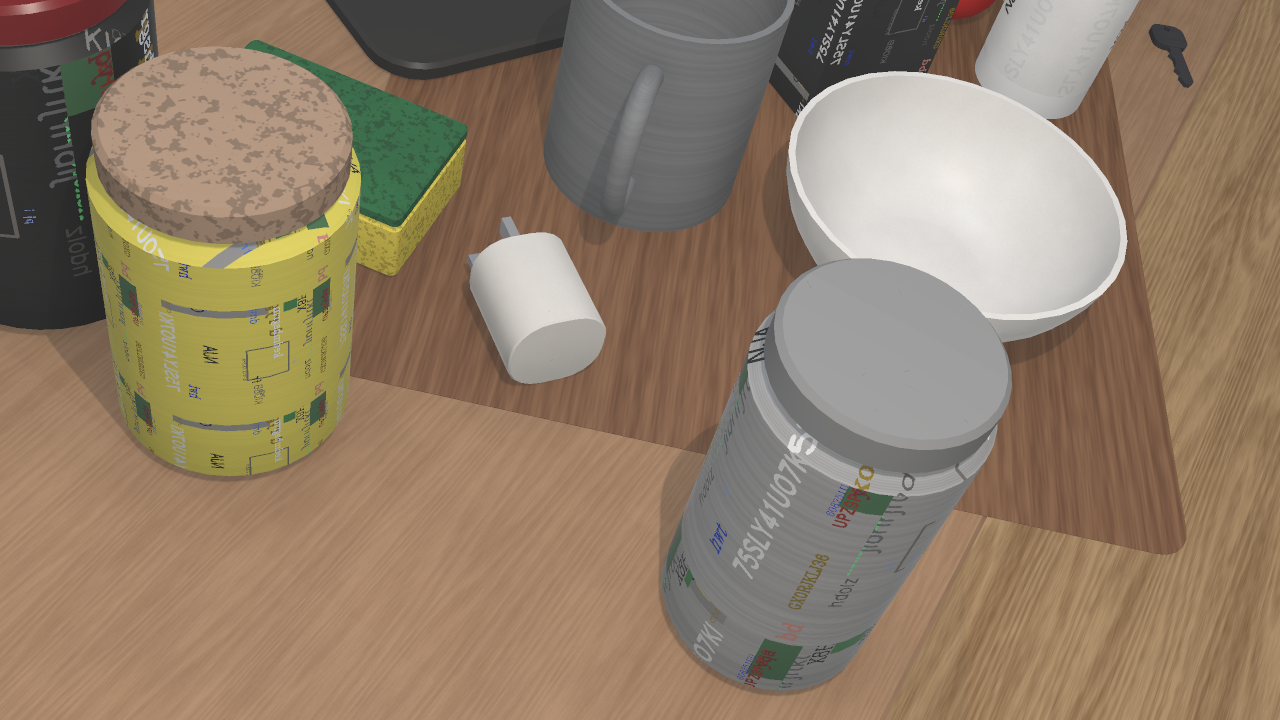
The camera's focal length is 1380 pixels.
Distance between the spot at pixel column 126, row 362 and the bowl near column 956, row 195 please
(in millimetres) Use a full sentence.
The distance from the spot at pixel column 126, row 362 to the bowl near column 956, row 195 is 385 mm.
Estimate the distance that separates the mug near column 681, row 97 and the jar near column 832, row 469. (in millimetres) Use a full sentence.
The straight-line distance between the mug near column 681, row 97 and the jar near column 832, row 469 is 222 mm.
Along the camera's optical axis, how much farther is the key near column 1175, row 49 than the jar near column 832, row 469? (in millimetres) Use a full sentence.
Compared with the jar near column 832, row 469, the key near column 1175, row 49 is farther from the lens by 406 mm.
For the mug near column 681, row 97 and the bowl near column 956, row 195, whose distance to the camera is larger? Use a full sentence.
Seen from the camera, of the mug near column 681, row 97 and the bowl near column 956, row 195 the further one is the bowl.
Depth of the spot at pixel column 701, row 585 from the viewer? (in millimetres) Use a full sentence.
From where the picture was taken, the spot at pixel column 701, row 585 is about 455 mm away.
